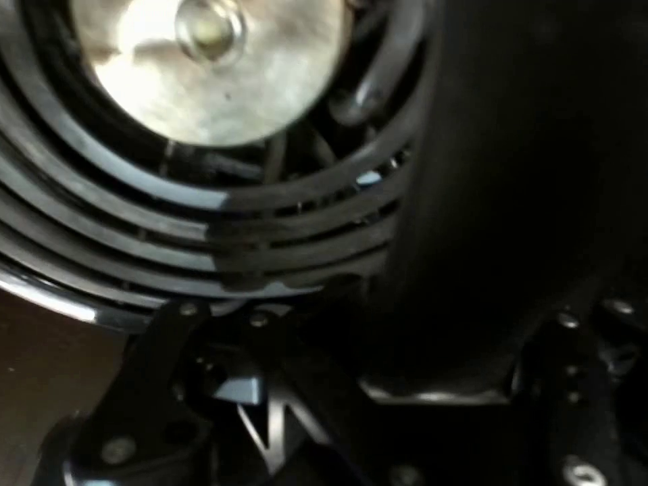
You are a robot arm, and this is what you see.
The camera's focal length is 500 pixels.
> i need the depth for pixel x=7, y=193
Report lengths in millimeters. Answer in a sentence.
In this image, the depth of pixel x=7, y=193 is roughly 132 mm.
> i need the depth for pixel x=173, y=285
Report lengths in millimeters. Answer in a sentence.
In this image, the depth of pixel x=173, y=285 is roughly 156 mm.
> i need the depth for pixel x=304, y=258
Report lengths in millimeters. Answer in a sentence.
In this image, the depth of pixel x=304, y=258 is roughly 154 mm.
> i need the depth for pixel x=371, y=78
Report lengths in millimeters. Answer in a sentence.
In this image, the depth of pixel x=371, y=78 is roughly 119 mm.
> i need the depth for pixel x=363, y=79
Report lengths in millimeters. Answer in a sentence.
In this image, the depth of pixel x=363, y=79 is roughly 120 mm.
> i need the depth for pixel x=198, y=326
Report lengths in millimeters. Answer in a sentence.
In this image, the depth of pixel x=198, y=326 is roughly 110 mm.
